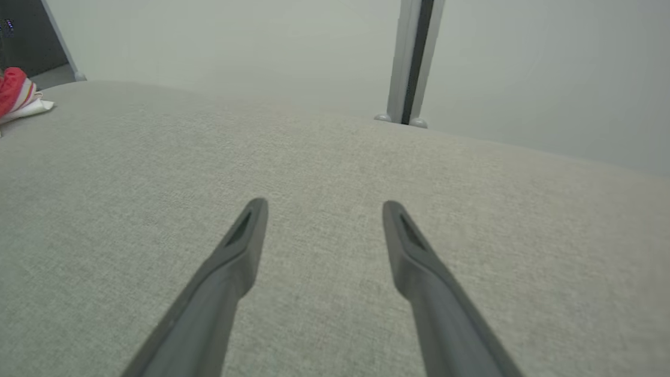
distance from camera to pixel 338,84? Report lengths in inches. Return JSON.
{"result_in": 25.4}
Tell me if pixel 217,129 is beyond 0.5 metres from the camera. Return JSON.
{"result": false}
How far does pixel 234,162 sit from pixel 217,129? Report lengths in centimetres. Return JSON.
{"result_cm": 7.8}
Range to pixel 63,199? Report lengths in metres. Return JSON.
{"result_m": 0.218}
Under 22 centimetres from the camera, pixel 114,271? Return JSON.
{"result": true}
